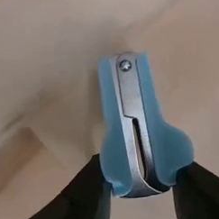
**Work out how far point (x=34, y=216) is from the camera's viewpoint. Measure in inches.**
2.5

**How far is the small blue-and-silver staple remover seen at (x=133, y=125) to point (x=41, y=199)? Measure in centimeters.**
4.6

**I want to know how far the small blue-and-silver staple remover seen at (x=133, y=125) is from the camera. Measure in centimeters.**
10.8

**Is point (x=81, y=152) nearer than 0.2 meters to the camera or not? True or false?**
true

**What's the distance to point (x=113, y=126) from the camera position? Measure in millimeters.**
106

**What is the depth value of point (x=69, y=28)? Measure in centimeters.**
11.5

